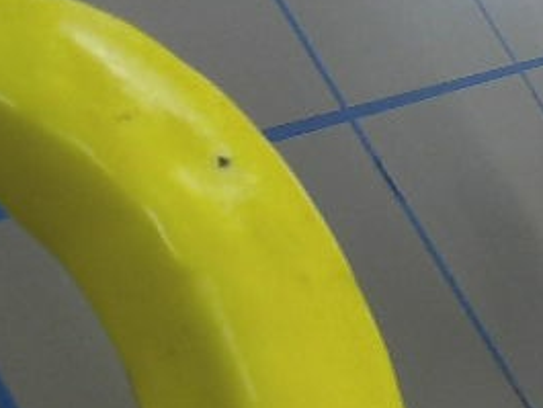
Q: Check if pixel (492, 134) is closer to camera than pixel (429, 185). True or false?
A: False.
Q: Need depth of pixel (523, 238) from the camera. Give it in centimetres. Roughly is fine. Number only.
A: 81
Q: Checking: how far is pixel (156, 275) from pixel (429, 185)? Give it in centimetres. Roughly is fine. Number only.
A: 61
